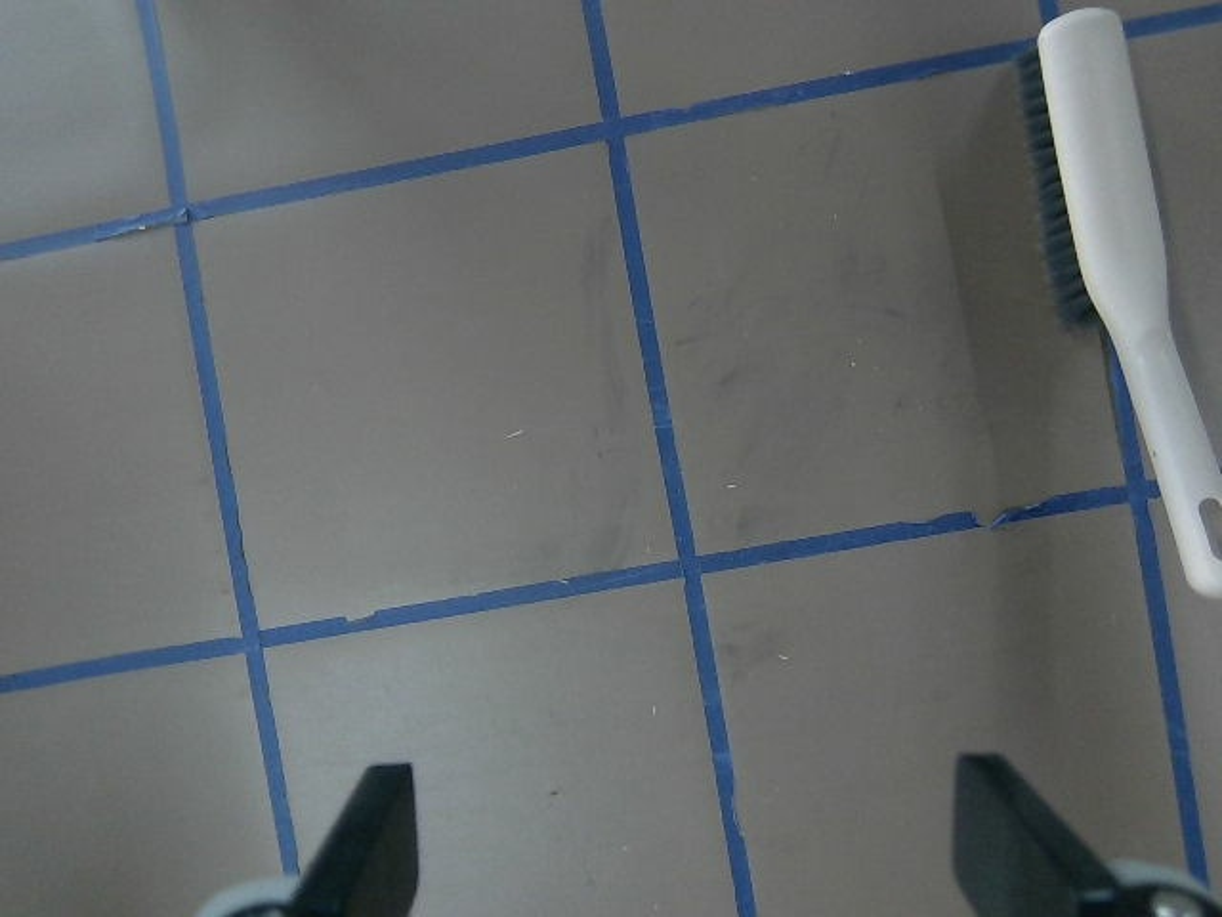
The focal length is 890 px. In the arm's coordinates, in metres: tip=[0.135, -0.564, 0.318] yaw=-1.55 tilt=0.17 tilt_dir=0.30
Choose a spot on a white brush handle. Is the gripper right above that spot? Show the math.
White brush handle: pixel (1177, 440)
Spot straight below the gripper: (671, 601)
Gap right in the image ≈ 0.227 m
Gap up in the image ≈ 0.076 m
Image right, in the arm's axes = (cos(yaw), sin(yaw)) = (cos(-1.55), sin(-1.55)) = (0.021, -1.000)
Image up, in the arm's axes = (-sin(yaw), cos(yaw)) = (1.000, 0.021)
Move = gap right × image right + gap up × image up = 0.227 × (0.021, -1.000) + 0.076 × (1.000, 0.021) = (0.081, -0.225) m
New position = tip + move = (0.135, -0.564) + (0.081, -0.225) = (0.216, -0.789) m
Distance to move = √(0.081² + (-0.225)²) = 0.239 m
Lined up (within 0.02 m)? 0.239 ≥ 0.02, so no
